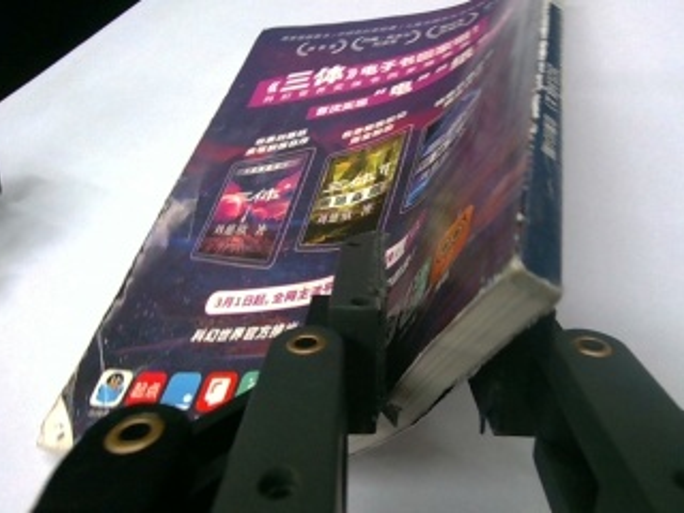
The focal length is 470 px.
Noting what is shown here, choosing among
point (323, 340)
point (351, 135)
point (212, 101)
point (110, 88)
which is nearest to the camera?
point (323, 340)

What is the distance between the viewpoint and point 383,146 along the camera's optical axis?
197 mm

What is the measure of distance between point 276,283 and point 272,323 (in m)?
0.018

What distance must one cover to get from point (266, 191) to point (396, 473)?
5.03 inches

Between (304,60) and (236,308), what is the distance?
0.166 m

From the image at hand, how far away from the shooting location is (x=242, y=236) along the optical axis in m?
0.194

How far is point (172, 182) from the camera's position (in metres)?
0.253

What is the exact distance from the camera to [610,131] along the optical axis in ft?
0.572

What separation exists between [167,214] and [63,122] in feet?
0.633

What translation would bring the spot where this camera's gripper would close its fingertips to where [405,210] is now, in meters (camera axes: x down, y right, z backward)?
(-0.023, 0.004, -0.053)

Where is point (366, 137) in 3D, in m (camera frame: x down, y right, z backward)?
(-0.052, 0.011, -0.205)

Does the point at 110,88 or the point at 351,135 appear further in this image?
the point at 110,88

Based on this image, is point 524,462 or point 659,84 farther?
point 659,84

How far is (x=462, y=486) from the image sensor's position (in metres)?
0.116

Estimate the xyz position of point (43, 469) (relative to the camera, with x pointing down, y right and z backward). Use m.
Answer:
(0.071, -0.099, -0.164)

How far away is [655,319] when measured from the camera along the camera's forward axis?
0.124 m

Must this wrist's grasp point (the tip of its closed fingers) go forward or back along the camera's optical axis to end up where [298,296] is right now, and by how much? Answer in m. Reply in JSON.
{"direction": "forward", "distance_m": 0.053}

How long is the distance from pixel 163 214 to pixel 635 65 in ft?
0.733

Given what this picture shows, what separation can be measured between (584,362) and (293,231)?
134 mm

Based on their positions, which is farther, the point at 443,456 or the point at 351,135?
the point at 351,135

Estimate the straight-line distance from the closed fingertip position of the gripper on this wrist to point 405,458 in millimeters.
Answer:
50

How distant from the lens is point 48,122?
0.360 meters

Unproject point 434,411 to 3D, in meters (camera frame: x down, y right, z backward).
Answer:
(0.044, 0.026, -0.129)

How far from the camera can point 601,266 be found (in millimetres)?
140

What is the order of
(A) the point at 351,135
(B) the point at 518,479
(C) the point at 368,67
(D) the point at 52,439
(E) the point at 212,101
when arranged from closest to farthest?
(B) the point at 518,479 → (D) the point at 52,439 → (A) the point at 351,135 → (C) the point at 368,67 → (E) the point at 212,101

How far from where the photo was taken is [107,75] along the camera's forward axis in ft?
1.261

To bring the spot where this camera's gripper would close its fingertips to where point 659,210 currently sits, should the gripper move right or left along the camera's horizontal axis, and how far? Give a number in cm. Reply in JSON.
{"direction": "right", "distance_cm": 8.7}
